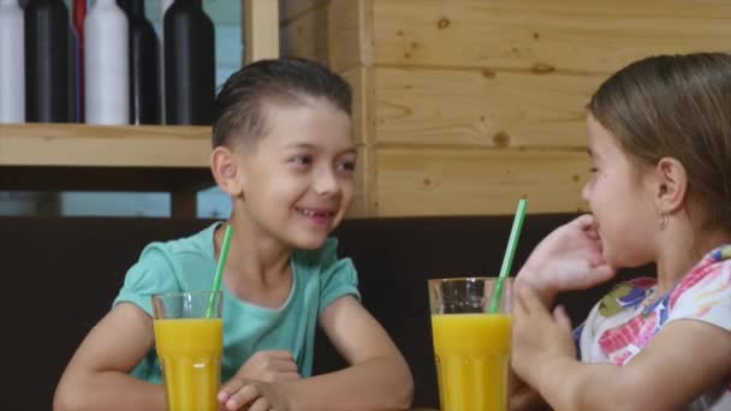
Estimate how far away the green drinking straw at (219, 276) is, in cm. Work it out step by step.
Opposite edges: (230, 224), (209, 317)
Actual span ~ 11.5 cm
Apparent span = sqrt((230 - 209)**2 + (317 - 224)**2) = 95 px
Focal length ~ 1220 px
Depth = focal length * actual span / apparent span = 1220 * 11.5 / 95 = 147.7 cm
